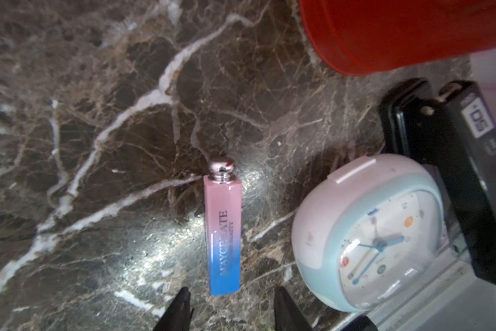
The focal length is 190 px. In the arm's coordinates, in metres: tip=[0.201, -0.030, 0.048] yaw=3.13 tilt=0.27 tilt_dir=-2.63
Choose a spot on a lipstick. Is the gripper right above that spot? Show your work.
Lipstick: pixel (222, 235)
Going straight down, the gripper lands at: (225, 252)
Error right in the picture: about -0.001 m
Error up in the picture: about 0.011 m
Picture right, in the arm's axes = (cos(yaw), sin(yaw)) = (cos(3.13), sin(3.13)) = (-1.000, 0.012)
Picture up, in the arm's axes = (-sin(yaw), cos(yaw)) = (-0.012, -1.000)
Move = error right * picture right + error up * picture up = -0.001 * (-1.000, 0.012) + 0.011 * (-0.012, -1.000) = (0.001, -0.011) m
Target = tip + move = (0.201, -0.030) + (0.001, -0.011) = (0.202, -0.041) m
Distance to move = sqrt(0.001^2 + (-0.011)^2) = 0.011 m
Lined up (within 0.02 m)? 0.011 < 0.02, so yes
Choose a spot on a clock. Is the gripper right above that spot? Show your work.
Clock: pixel (369, 232)
Going straight down, the gripper lands at: (225, 252)
Error right in the picture: about 0.095 m
Error up in the picture: about 0.005 m
Picture right, in the arm's axes = (cos(yaw), sin(yaw)) = (cos(3.13), sin(3.13)) = (-1.000, 0.012)
Picture up, in the arm's axes = (-sin(yaw), cos(yaw)) = (-0.012, -1.000)
Move = error right * picture right + error up * picture up = 0.095 * (-1.000, 0.012) + 0.005 * (-0.012, -1.000) = (-0.095, -0.004) m
Target = tip + move = (0.201, -0.030) + (-0.095, -0.004) = (0.106, -0.034) m
Distance to move = sqrt((-0.095)^2 + (-0.004)^2) = 0.095 m
Lined up (within 0.02 m)? 0.095 >= 0.02, so no
